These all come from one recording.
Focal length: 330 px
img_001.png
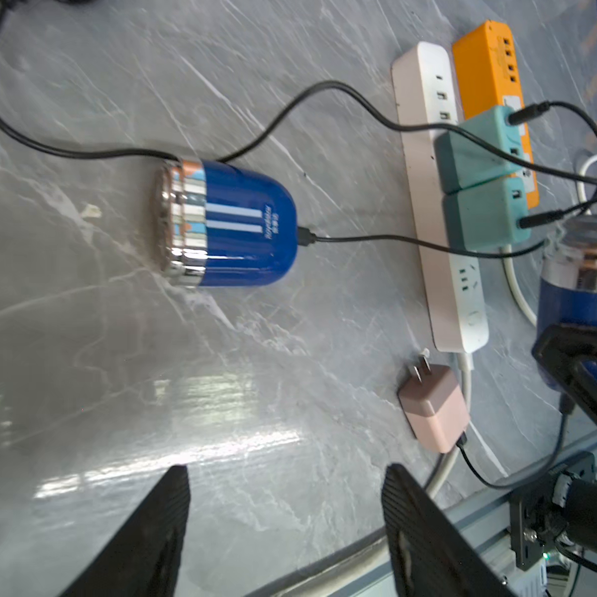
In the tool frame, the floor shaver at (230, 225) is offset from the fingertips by 0.03 metres to the left, 0.05 metres up and 0.08 metres forward.
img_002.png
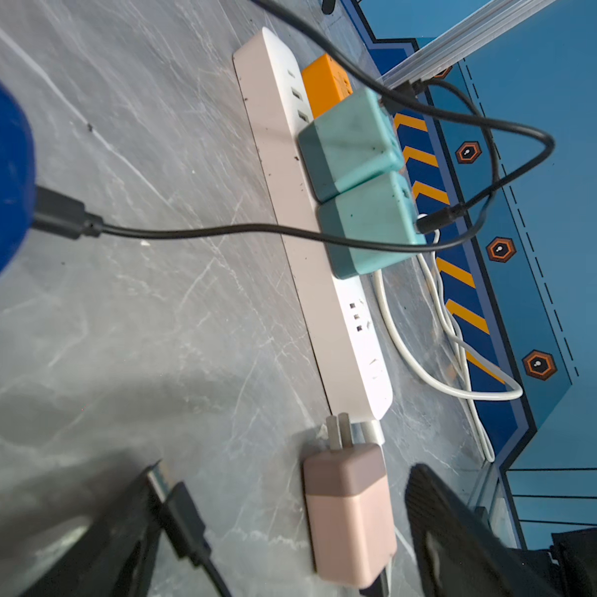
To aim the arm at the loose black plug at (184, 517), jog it 0.03 metres to the left and 0.00 metres down.
